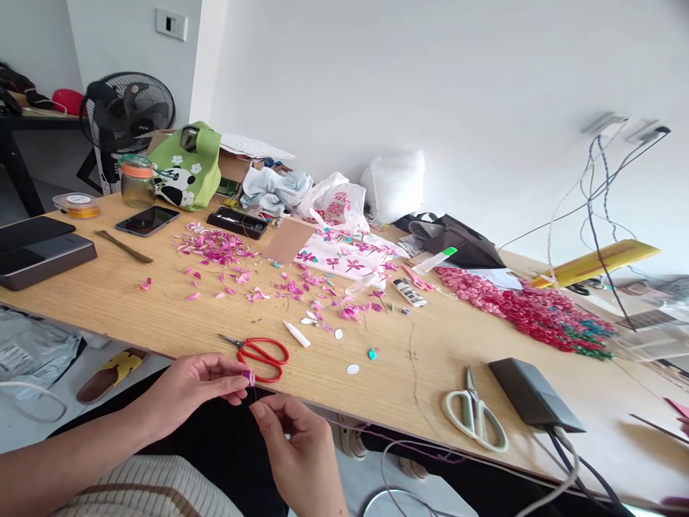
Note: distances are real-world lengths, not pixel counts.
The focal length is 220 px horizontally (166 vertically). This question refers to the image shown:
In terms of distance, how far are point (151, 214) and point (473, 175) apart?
1.713 metres

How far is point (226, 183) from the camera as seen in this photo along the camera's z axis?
27.44 inches

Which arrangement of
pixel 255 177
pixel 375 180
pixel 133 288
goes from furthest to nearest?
pixel 375 180 → pixel 255 177 → pixel 133 288

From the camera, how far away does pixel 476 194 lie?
1651mm

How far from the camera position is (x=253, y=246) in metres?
0.550

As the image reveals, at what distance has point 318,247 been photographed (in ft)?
2.071

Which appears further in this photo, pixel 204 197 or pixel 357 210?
pixel 357 210

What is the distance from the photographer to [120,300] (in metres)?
0.260

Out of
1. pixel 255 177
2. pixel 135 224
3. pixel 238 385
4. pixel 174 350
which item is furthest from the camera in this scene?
pixel 255 177

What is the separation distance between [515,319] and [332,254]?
612mm

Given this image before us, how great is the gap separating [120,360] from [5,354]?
0.415 m

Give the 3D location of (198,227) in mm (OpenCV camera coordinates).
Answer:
(-362, -107, 493)

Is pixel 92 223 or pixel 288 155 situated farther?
pixel 288 155

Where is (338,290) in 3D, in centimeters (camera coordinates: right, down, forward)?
(-1.7, 10.1, 57.4)

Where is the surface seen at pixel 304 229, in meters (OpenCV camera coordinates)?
(-0.084, -0.085, 0.488)

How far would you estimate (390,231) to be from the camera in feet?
3.852

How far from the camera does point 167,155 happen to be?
48.0 cm

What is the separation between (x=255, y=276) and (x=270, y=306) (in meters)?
0.097

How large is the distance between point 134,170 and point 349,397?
71.7 centimetres

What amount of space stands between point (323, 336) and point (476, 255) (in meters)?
0.792

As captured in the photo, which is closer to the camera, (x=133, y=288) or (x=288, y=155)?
(x=133, y=288)

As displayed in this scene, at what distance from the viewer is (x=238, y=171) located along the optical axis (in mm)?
653

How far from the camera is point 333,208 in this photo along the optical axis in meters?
0.911
